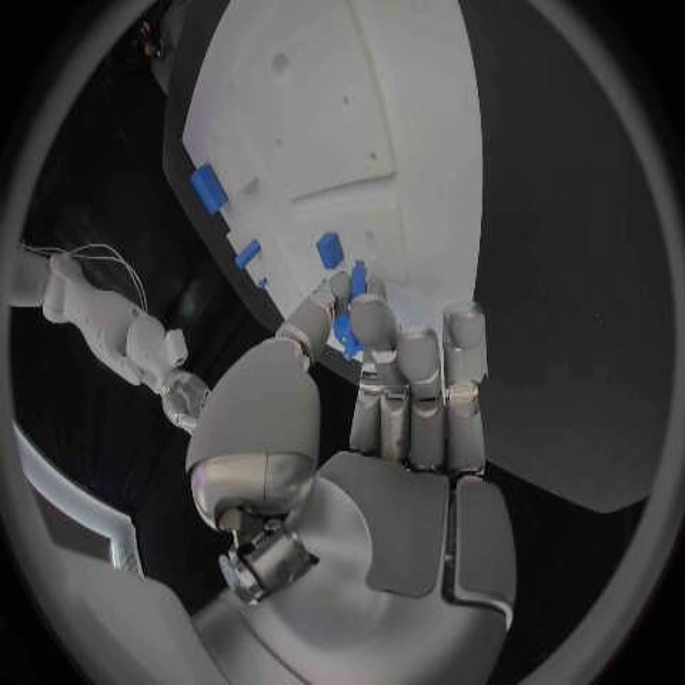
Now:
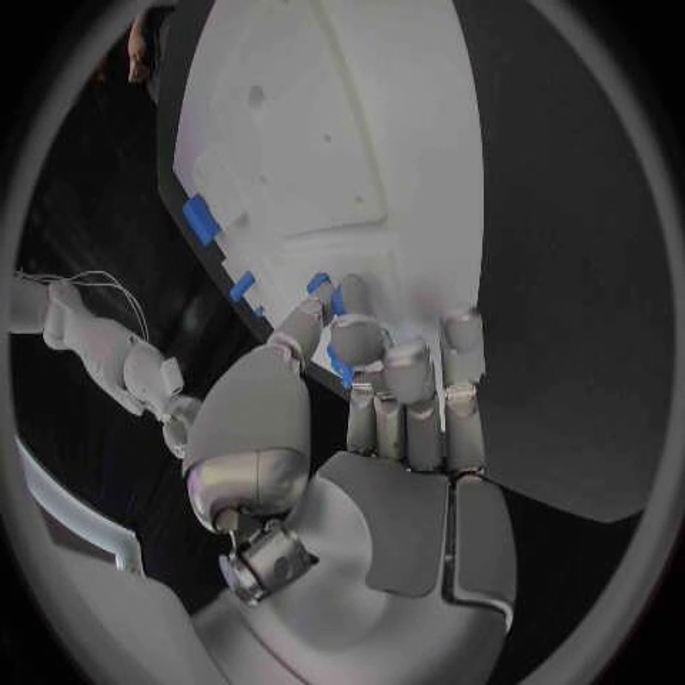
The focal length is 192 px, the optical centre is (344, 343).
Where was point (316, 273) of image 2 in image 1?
[324, 233]
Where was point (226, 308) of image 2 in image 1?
[226, 288]
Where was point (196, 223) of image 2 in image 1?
[204, 191]
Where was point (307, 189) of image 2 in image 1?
[323, 148]
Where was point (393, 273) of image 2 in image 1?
[400, 229]
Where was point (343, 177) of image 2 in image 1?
[358, 136]
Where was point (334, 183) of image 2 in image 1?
[349, 142]
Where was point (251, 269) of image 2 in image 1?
[257, 236]
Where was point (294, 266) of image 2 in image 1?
[303, 228]
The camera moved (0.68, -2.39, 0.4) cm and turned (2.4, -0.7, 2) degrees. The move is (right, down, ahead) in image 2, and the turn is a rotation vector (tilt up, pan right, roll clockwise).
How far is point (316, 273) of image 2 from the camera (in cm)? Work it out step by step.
Same point in image 1: (324, 233)
Lens distortion: too large to triangulate
Depth by eye ≈ 16.8 cm
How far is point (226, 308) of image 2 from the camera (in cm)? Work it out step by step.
Same point in image 1: (226, 288)
Lens distortion: too large to triangulate
Depth by eye ≈ 76.9 cm
